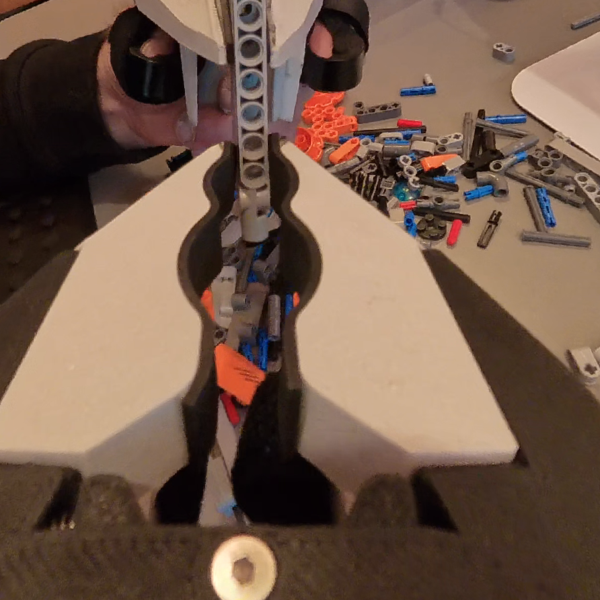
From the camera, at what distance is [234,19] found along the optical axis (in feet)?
0.370

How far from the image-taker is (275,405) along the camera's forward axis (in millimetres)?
259

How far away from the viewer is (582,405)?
7.7cm

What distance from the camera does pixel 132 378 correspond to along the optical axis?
7.3 cm

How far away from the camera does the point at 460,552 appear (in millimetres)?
58

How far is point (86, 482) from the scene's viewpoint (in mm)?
63

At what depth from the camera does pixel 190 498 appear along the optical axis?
253mm

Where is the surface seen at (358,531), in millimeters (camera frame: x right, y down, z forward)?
(5, 21, 59)

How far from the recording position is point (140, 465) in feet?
0.234

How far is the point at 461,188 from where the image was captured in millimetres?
319

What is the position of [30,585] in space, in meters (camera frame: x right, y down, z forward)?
(-0.025, 0.025, 0.052)
